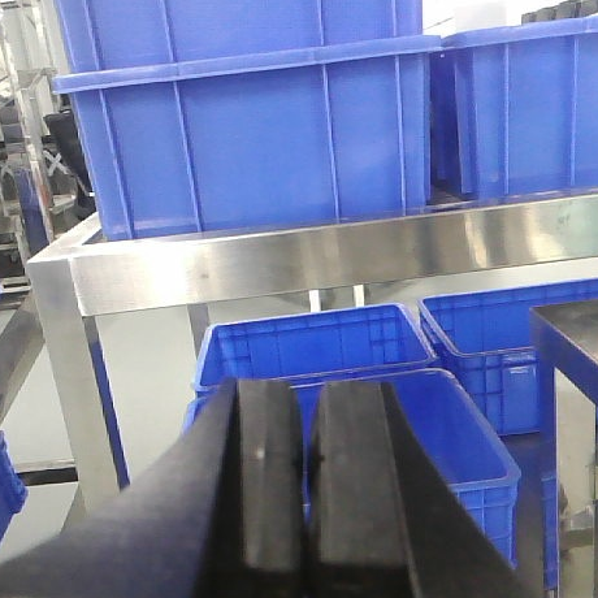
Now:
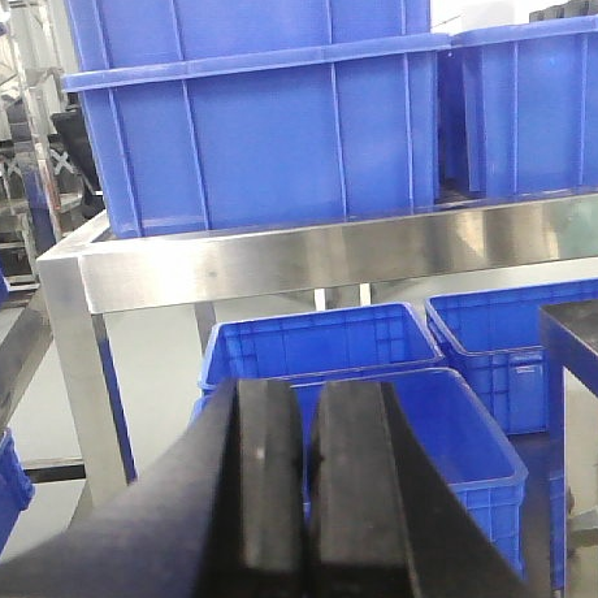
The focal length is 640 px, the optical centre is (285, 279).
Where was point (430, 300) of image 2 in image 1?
[424, 301]
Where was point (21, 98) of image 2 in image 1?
[13, 99]
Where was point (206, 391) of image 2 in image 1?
[199, 393]
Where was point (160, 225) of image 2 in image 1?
[152, 227]
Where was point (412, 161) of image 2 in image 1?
[404, 163]
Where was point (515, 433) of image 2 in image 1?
[508, 434]
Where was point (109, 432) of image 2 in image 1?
[101, 434]
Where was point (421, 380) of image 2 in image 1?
[415, 381]
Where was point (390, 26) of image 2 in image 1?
[382, 28]
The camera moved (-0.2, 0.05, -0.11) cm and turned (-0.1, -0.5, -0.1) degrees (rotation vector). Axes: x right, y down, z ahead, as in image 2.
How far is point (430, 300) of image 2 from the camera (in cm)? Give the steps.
Same point in image 1: (424, 301)
Lens distortion: small
Corrected for the turn = (424, 301) rotated by (0.1, 0.5, 0.1) degrees = (430, 300)
Parallax in x = 430 - 430 = 0 px, too small to triangulate
Depth by eye ≈ 139.9 cm
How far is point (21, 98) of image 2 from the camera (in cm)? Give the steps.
Same point in image 1: (13, 99)
Lens distortion: small
Corrected for the turn = (13, 99) rotated by (0.1, 0.5, 0.1) degrees = (20, 98)
Parallax in x = 20 - 21 = -1 px, too small to triangulate
Depth by eye ≈ 113.0 cm
